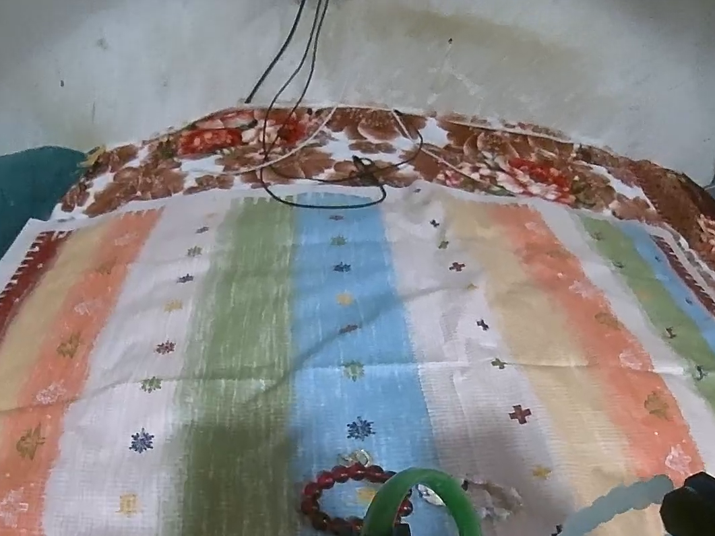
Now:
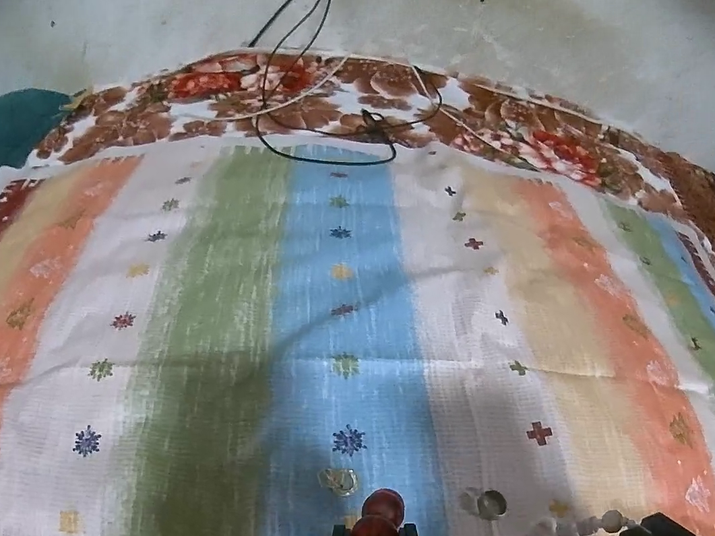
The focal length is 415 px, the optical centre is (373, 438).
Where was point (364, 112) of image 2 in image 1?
[355, 158]
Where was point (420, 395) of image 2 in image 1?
[416, 390]
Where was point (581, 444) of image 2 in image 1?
[558, 421]
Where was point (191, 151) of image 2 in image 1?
[205, 203]
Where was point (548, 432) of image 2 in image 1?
[528, 413]
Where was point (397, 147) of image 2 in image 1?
[386, 188]
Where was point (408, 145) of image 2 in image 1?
[395, 185]
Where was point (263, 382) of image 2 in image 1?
[288, 387]
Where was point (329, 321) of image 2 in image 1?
[338, 337]
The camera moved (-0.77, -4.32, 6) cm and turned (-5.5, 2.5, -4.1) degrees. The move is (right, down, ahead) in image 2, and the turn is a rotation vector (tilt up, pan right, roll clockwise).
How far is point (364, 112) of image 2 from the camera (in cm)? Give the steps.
Match in image 1: (355, 158)
Lens distortion: too large to triangulate
Depth by eye ≈ 52.2 cm
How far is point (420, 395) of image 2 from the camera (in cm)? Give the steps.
Match in image 1: (416, 390)
Lens distortion: small
Corrected for the turn = (416, 390) rotated by (5.5, -2.5, 4.1) degrees = (403, 352)
Disparity in y = 352 - 395 = -43 px
Pixels from centre = 352 - 438 = -86 px
Depth = (focal length · move down - pixels from centre · move ahead) / disparity = (415 · (-4.32) - (-86) · 6) / (-43) = (-1792.8 - (-516)) / (-43) = -1276.8 / (-43) = 29.7 cm
